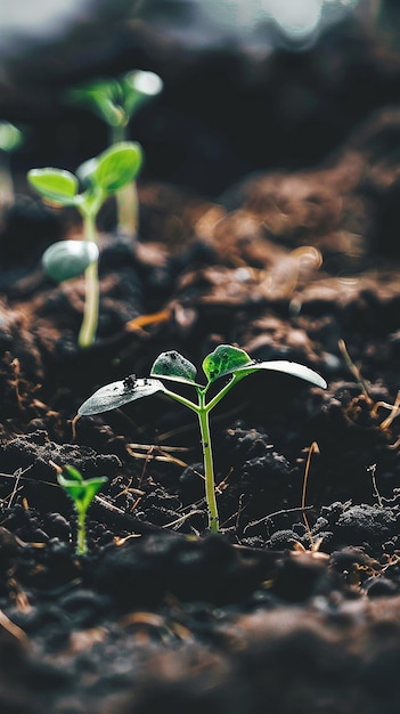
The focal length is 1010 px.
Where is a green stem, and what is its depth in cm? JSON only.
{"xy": [206, 451], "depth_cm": 29.6}
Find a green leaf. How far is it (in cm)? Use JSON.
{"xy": [285, 370], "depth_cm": 29.0}
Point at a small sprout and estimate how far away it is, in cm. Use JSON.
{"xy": [204, 404], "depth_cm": 29.8}
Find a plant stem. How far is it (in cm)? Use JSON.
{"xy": [90, 290], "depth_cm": 38.8}
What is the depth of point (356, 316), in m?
0.40
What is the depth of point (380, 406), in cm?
35.6
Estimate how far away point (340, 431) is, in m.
0.34
